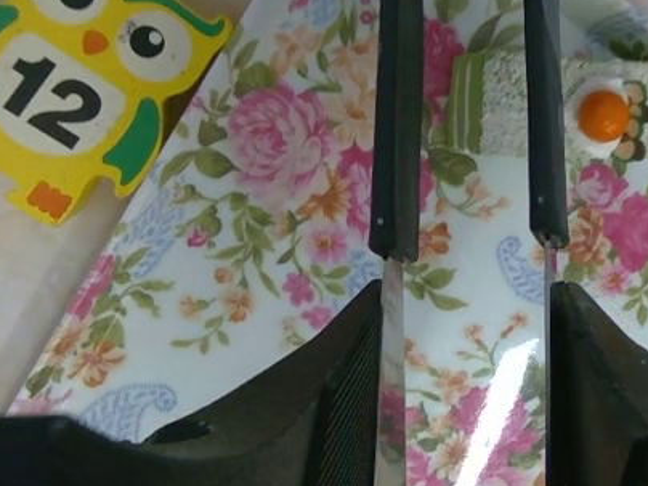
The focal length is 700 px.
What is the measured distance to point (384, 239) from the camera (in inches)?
4.63

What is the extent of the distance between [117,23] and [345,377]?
0.125m

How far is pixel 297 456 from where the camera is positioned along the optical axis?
0.220 ft

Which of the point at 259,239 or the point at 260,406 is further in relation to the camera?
the point at 259,239

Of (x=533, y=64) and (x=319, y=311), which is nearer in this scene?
(x=533, y=64)

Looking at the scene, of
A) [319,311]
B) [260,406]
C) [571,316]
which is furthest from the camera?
[319,311]

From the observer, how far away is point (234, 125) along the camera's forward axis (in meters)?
0.203

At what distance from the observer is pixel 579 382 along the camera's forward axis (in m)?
0.103

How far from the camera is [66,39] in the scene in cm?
18.3

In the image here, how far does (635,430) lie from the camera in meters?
0.071

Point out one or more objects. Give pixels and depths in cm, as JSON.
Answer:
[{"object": "owl tag", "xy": [63, 60], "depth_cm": 18.4}, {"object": "green cake", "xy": [584, 114], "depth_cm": 16.6}]

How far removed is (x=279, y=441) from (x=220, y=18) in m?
0.141

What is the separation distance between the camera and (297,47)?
0.196 metres

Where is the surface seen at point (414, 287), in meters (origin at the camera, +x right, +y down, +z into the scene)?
(0.029, 0.014, 0.216)

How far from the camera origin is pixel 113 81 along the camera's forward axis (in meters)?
0.185

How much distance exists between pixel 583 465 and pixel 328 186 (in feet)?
0.409

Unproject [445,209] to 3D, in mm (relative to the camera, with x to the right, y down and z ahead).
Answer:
(38, -10, 212)

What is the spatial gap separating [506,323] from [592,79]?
87mm
